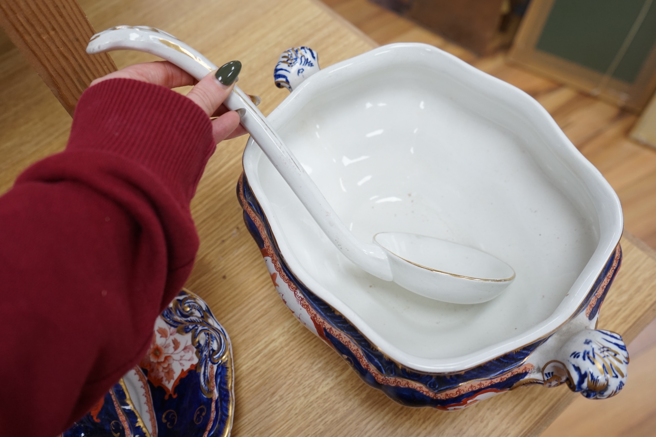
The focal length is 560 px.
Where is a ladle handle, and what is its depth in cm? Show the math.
Pixel: (257, 133)
Opposite edges: (121, 25), (391, 272)
Size in pixels = sqrt((391 - 121)**2 + (272 - 25)**2) = 366 px
Actual size ~ 22.4 cm
Depth = focal length * actual size / size in pixels = 560 * 22.4 / 366 = 34.3 cm
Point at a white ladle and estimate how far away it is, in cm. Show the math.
Pixel: (388, 248)
Opposite edges: (109, 29), (483, 300)
Size in pixels = sqrt((483 - 109)**2 + (300 - 29)**2) = 462 px
Actual size ~ 29.6 cm
Depth = focal length * actual size / size in pixels = 560 * 29.6 / 462 = 35.9 cm
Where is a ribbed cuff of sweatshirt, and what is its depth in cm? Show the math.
Pixel: (146, 131)
Opposite edges: (79, 99), (206, 160)
Size in pixels = sqrt((206 - 79)**2 + (160 - 99)**2) = 141 px
Actual size ~ 7.1 cm
Depth = focal length * actual size / size in pixels = 560 * 7.1 / 141 = 28.2 cm
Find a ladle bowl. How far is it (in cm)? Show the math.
Pixel: (444, 268)
Opposite edges: (374, 241), (507, 285)
Size in pixels = sqrt((507 - 374)**2 + (285 - 241)**2) = 140 px
Actual size ~ 9.2 cm
Depth = focal length * actual size / size in pixels = 560 * 9.2 / 140 = 36.8 cm
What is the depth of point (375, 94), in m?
0.428
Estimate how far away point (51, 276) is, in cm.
24.5
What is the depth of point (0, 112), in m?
0.477
